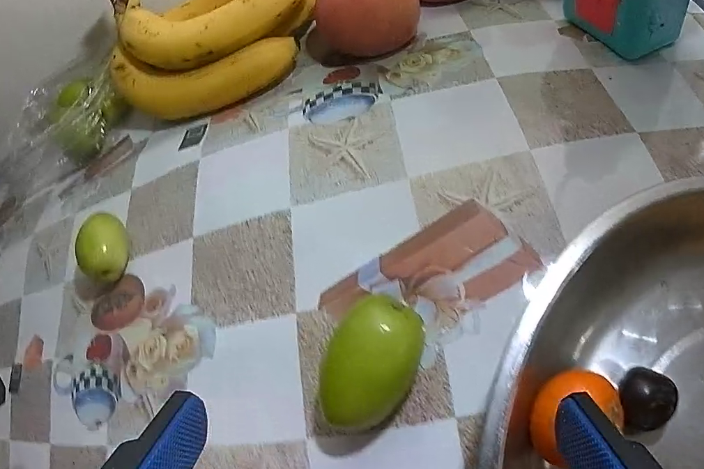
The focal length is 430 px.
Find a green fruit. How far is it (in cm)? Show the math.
Position in the image: (370, 363)
Endpoints: (344, 428), (395, 300)
Apparent size = √((395 − 344)² + (428 − 300)²) = 138 px
Physical size ≈ 5.4 cm
Distance = focal length × physical size ÷ apparent size = 430 × 5.4 ÷ 138 = 16.8 cm
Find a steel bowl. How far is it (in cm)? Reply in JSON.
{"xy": [656, 281], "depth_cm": 16.5}
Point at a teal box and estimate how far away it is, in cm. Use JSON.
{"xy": [633, 8], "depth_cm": 18.7}
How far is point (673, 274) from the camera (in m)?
0.16
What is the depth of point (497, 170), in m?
0.21
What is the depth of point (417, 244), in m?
0.21
